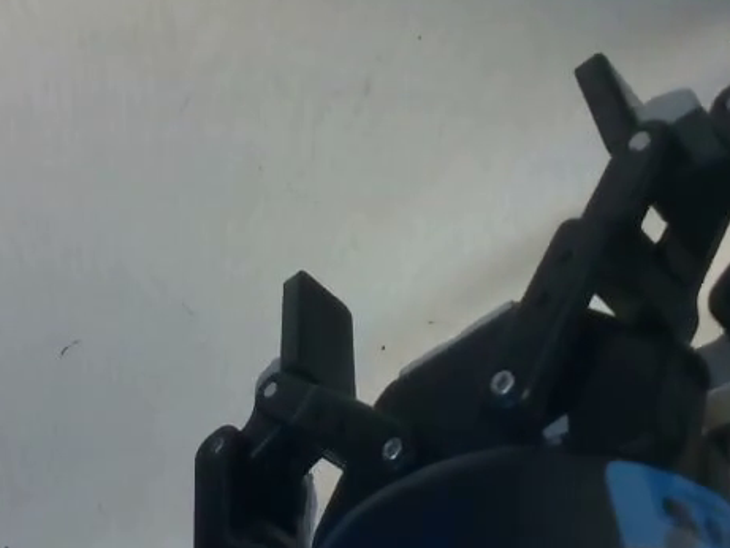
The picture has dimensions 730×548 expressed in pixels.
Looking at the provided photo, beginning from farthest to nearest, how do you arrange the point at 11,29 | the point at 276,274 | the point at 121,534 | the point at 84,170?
the point at 121,534, the point at 276,274, the point at 84,170, the point at 11,29

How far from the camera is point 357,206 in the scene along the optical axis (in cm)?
56.8

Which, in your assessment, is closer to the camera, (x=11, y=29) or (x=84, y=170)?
(x=11, y=29)

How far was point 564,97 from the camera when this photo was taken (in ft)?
1.798

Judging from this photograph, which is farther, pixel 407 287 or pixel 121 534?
pixel 121 534

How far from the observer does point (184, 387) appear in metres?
0.614

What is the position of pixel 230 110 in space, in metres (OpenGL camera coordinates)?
(-0.075, 0.091, -0.539)

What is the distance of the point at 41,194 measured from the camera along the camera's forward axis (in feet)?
1.810

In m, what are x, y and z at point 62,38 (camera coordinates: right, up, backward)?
(-0.161, 0.125, -0.517)

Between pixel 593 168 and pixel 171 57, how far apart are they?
0.246 m

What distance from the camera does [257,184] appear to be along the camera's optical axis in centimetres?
55.8

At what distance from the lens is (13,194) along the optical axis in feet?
1.808

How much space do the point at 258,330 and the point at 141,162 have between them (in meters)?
0.127

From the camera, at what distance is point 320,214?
0.568 metres

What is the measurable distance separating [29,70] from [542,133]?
285 millimetres

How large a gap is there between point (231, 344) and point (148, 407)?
7.3 centimetres

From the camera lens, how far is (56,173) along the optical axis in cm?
54.7

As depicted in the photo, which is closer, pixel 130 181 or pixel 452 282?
pixel 130 181

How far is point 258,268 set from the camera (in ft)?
1.906

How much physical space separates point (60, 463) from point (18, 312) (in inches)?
4.51

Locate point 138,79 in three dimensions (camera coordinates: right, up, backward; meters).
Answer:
(-0.123, 0.106, -0.528)

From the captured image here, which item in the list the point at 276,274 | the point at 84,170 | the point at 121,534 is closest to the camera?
the point at 84,170

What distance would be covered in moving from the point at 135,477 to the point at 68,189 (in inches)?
8.18
